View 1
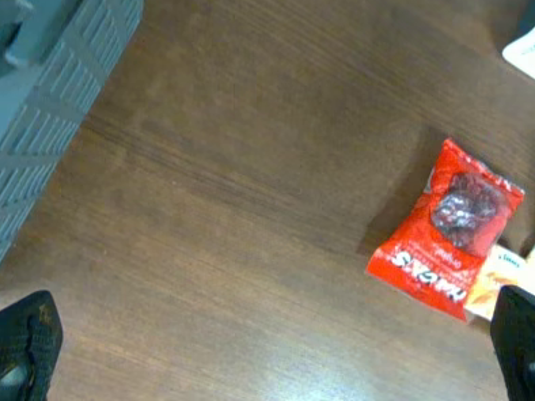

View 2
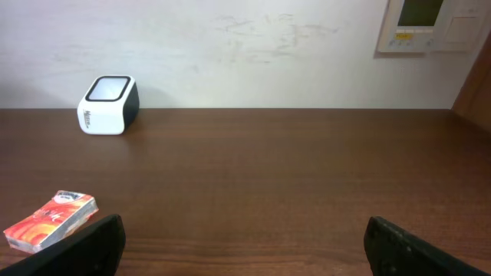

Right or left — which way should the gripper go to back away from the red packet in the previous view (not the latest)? left
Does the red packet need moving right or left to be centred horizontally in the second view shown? right
